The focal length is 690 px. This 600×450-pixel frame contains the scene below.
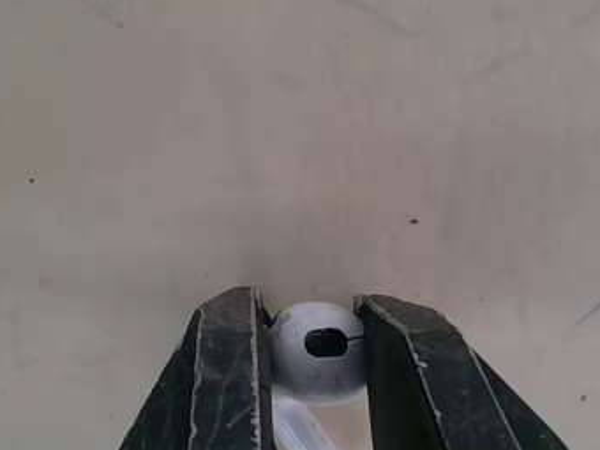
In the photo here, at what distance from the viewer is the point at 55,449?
0.103m

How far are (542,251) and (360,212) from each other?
0.028 m

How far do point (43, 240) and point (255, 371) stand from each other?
0.138 ft

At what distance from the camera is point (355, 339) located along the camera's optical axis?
3.96 inches

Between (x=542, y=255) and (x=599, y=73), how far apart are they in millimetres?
27

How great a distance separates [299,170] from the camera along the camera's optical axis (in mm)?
99

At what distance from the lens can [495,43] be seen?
0.326 feet

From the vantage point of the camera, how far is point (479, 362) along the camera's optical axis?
0.263 ft

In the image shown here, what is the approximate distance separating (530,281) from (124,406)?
64mm

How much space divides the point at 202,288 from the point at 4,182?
0.032 meters

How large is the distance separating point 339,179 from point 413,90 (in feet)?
0.054

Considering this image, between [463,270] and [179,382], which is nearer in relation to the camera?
[179,382]

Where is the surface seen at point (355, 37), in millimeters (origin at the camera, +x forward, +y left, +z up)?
(97, -8, 26)

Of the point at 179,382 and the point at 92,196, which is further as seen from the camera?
the point at 92,196

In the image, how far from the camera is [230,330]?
0.085 metres

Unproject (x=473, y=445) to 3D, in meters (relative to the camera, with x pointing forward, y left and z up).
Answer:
(0.066, -0.017, -0.021)

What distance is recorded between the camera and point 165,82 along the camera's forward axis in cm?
9.6

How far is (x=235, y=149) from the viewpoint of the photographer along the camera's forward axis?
0.098 metres

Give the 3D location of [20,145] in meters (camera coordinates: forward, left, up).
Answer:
(0.096, 0.040, 0.011)

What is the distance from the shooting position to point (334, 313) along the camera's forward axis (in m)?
0.101

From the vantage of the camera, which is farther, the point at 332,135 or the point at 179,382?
the point at 332,135
